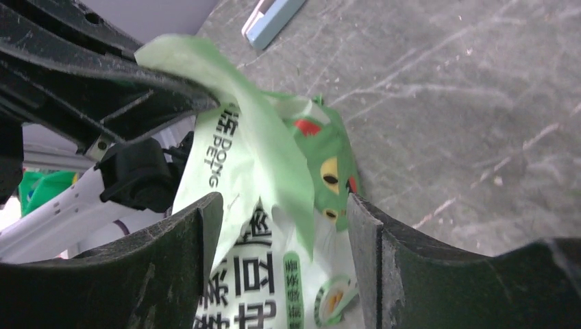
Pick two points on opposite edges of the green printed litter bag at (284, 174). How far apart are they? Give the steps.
Physical size ≈ 13.2 cm
Endpoints: (175, 199), (353, 160)
Apparent size = √((353 − 175)² + (199 − 160)²) = 182 px
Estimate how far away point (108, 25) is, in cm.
16.9
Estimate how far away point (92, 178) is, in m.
0.357
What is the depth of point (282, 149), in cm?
17.0
